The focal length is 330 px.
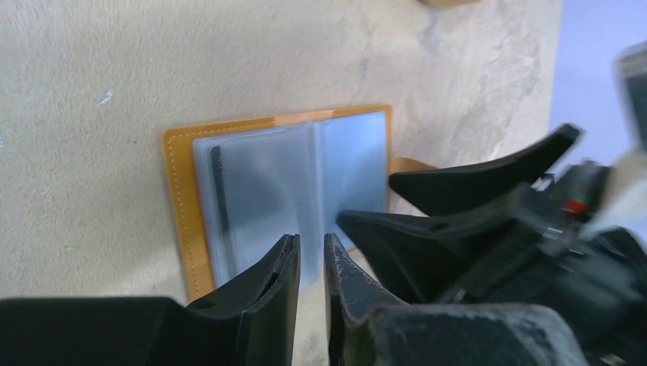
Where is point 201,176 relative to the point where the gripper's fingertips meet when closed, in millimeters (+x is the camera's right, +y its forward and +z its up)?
(-53, 7, 30)

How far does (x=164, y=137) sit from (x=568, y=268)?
0.176 metres

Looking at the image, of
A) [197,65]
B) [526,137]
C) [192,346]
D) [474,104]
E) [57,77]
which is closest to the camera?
[192,346]

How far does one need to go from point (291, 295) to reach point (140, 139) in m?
0.092

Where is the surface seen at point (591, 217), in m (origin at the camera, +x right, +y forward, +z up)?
(0.103, 0.127, -0.012)

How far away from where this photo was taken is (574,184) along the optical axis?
136 millimetres

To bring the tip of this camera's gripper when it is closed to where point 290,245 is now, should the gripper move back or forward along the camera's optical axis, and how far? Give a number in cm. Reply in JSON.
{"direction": "back", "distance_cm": 2.5}

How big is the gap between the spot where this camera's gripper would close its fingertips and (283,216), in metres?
0.050

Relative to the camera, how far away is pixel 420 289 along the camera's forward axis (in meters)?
0.174

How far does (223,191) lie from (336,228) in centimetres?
8.8

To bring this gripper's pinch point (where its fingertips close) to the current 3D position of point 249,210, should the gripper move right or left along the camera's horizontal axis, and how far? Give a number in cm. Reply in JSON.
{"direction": "left", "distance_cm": 3.5}

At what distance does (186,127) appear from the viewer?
0.147 meters

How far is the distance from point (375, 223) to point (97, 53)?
150 millimetres

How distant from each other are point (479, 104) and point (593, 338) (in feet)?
0.856

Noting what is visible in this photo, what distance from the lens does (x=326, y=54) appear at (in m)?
0.195

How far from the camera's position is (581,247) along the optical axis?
0.124 meters

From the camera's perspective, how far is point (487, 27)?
1.069 ft

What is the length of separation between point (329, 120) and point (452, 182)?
0.092 meters

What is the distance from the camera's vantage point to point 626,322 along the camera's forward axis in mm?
133

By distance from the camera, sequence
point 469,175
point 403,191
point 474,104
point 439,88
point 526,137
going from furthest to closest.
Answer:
point 526,137 → point 474,104 → point 439,88 → point 403,191 → point 469,175

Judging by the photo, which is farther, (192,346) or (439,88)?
(439,88)

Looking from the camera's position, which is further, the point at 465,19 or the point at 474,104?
the point at 474,104

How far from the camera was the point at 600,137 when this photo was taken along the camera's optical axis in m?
0.504

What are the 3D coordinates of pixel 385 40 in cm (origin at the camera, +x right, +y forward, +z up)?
(4.0, 22.7, 10.2)

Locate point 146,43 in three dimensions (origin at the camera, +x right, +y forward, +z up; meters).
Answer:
(-0.074, 0.132, 0.058)

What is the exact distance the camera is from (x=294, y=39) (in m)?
0.178

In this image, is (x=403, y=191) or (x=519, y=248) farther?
(x=403, y=191)
